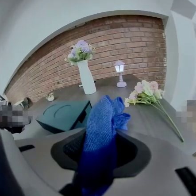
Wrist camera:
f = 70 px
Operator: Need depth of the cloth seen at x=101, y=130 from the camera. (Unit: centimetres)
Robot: Approximately 8.4 cm.
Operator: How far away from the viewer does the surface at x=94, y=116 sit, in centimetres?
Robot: 10.1 cm.
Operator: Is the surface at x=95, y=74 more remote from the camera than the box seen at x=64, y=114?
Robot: yes
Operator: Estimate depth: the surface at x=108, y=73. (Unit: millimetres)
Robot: Its depth is about 750 mm.
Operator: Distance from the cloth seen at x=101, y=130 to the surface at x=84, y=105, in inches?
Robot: It's about 6.9 in.
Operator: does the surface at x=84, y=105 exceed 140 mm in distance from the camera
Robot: yes
